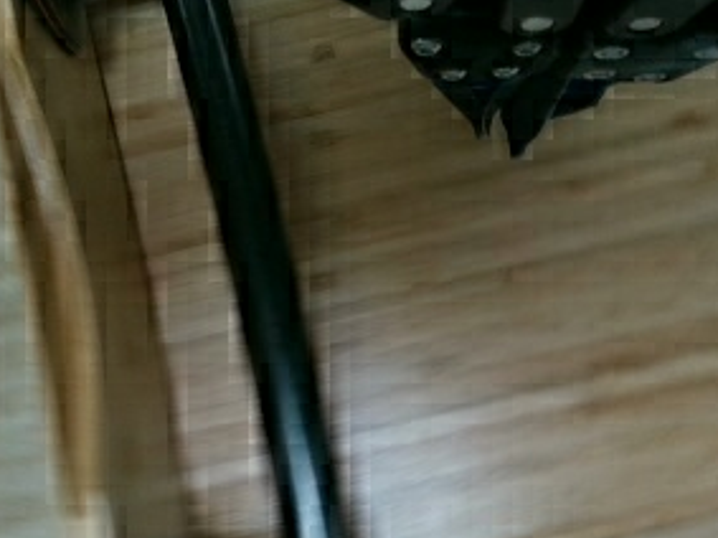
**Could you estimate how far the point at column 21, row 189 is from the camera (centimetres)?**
22.7

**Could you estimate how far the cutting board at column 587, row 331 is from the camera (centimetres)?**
31.3

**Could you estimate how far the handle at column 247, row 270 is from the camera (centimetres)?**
24.6

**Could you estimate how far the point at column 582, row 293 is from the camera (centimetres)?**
31.6

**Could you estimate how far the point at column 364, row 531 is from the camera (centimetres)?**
30.0

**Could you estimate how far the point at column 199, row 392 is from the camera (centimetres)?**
30.7

